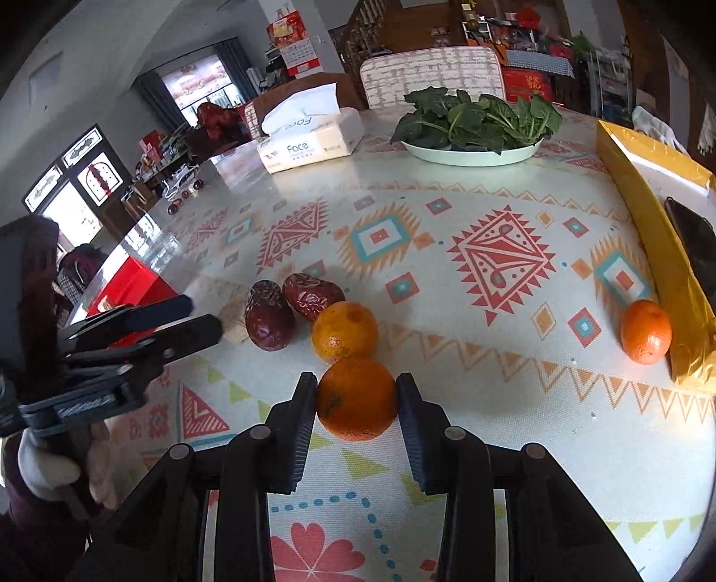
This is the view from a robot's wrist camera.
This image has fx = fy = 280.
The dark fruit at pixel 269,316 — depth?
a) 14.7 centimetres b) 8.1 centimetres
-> a)
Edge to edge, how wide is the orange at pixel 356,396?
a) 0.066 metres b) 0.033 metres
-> b)
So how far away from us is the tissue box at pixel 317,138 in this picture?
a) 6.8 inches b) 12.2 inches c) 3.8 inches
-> b)
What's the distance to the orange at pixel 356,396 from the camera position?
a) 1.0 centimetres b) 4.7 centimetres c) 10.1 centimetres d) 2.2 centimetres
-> c)
